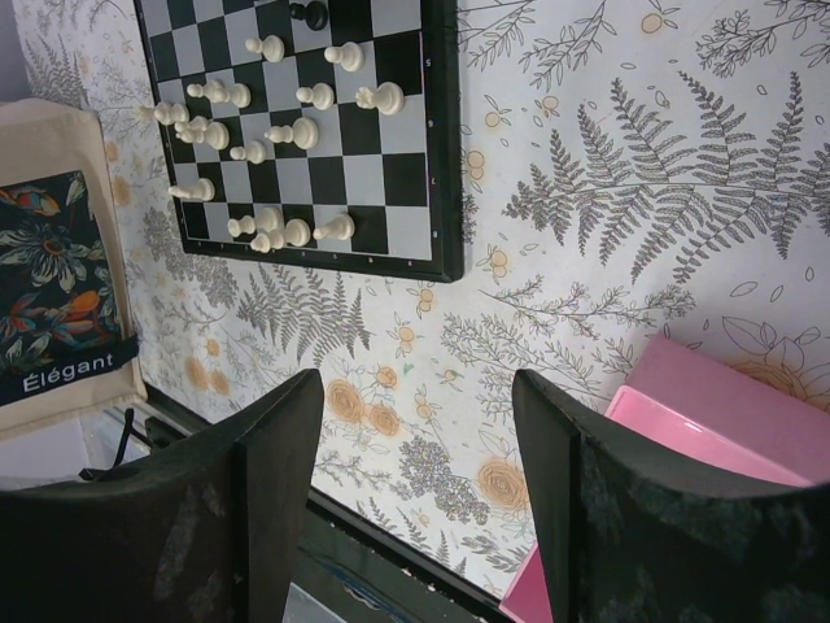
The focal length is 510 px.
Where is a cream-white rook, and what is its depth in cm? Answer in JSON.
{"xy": [272, 48], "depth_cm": 32.5}
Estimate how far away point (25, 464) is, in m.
0.733
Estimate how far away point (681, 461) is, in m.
0.080
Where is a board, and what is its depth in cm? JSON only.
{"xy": [381, 169], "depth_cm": 31.6}
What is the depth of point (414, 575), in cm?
44.8
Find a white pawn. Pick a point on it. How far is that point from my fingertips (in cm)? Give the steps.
Where the fingertips would meet: at (414, 383), depth ≈ 14.9 cm
White pawn: at (350, 57), depth ≈ 29.8 cm
Ahead = object depth - fingertip depth = 29.8 - 14.9 = 14.9 cm
Right of the fingertips ≈ -3.9 cm
Down from the fingertips ≈ -17.2 cm
Straight-line distance = sqrt(ahead^2 + right^2 + down^2) = sqrt(14.9^2 + (-3.9)^2 + (-17.2)^2) = 23.1 cm
